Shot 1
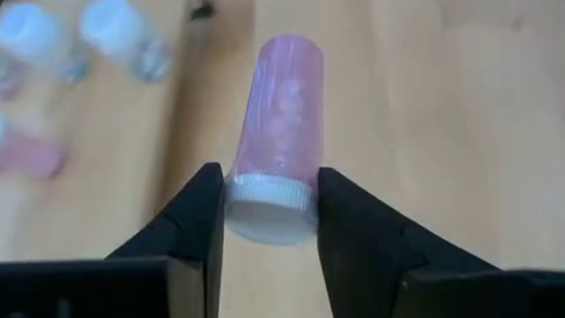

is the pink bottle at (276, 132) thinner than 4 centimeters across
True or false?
True

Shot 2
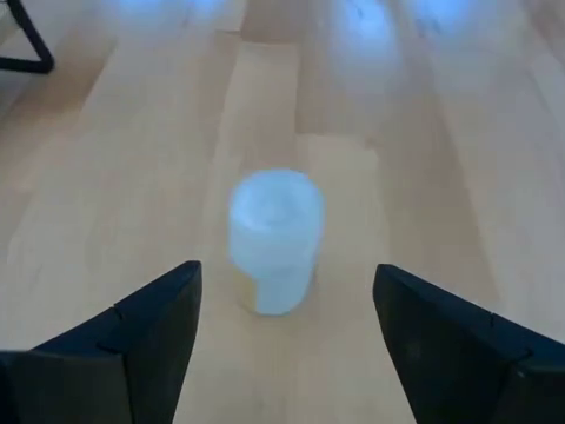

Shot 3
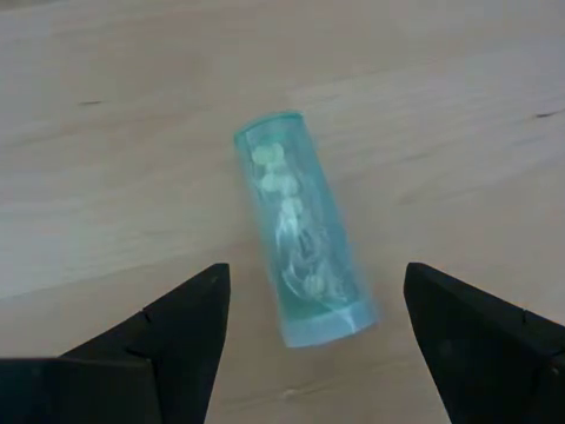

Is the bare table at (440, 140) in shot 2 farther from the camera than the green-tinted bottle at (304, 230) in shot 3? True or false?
True

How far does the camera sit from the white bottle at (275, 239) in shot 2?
12.2 centimeters

